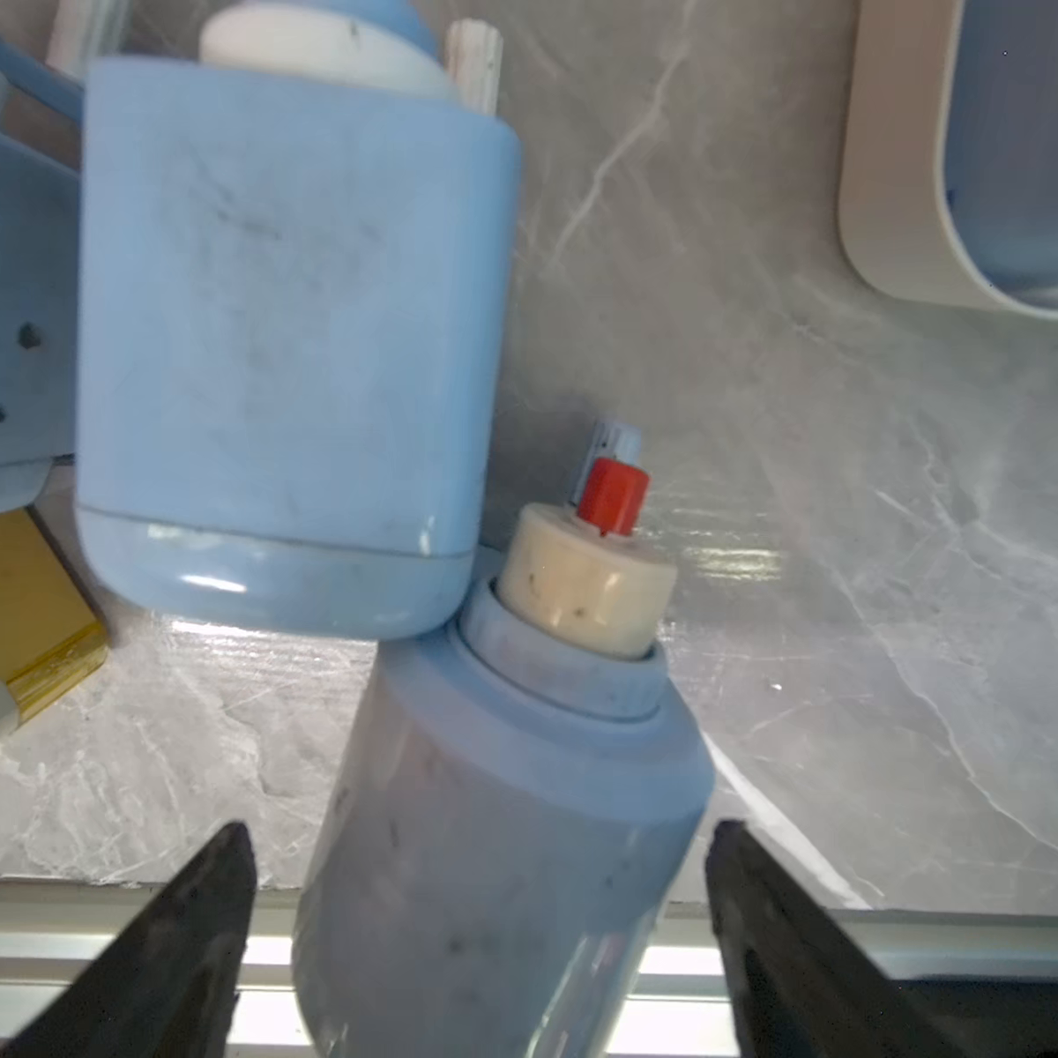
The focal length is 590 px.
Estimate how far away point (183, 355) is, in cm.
7.0
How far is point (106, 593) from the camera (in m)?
0.161
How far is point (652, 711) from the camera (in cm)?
8.7
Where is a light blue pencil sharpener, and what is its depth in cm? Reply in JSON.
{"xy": [302, 196], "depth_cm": 6.7}
